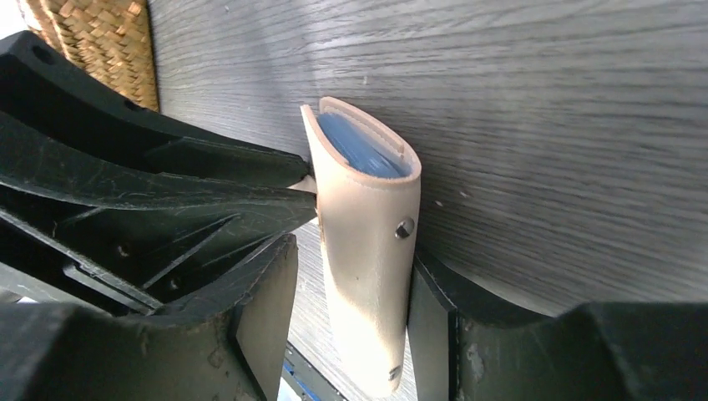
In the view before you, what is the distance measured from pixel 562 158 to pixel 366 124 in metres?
0.065

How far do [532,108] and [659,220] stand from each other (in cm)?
3.8

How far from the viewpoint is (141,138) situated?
0.481ft

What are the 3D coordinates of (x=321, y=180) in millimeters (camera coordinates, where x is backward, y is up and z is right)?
(-123, 7, -12)

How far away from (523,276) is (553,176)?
0.037 m

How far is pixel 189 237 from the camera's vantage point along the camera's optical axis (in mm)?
149

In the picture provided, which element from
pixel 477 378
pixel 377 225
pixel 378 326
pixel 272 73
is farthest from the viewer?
pixel 272 73

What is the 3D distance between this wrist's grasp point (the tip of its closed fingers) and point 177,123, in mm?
92

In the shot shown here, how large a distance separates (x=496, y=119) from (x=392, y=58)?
0.040m

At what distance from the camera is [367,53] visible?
12.4 centimetres

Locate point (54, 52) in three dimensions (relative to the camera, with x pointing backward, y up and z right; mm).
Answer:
(-134, 56, -113)

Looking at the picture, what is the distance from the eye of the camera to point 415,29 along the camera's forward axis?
10.6cm

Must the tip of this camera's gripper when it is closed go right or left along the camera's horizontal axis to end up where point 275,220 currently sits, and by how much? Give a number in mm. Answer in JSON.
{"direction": "left", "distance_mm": 32}

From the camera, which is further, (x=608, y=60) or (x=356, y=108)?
(x=356, y=108)

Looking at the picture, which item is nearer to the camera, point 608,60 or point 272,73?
point 608,60

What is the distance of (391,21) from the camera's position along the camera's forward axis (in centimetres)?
11.1

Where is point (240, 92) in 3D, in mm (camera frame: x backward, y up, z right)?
(-213, 65, -69)

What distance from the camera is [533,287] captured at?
0.370ft

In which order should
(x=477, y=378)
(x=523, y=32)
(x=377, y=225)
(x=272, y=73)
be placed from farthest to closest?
(x=272, y=73) → (x=377, y=225) → (x=523, y=32) → (x=477, y=378)

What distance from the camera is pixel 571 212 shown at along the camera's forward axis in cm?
9.3

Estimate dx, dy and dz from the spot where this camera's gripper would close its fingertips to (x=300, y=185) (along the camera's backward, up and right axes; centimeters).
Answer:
(-3.7, 2.5, -2.5)

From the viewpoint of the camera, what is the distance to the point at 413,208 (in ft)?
0.354

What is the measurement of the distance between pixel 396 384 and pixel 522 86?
0.401ft

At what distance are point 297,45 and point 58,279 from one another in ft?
0.418

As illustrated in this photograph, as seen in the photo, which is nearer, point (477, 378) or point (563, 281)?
point (477, 378)

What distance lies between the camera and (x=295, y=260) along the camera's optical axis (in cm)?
14.2

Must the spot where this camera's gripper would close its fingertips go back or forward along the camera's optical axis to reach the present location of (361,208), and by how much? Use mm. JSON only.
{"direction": "back", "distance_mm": 42}
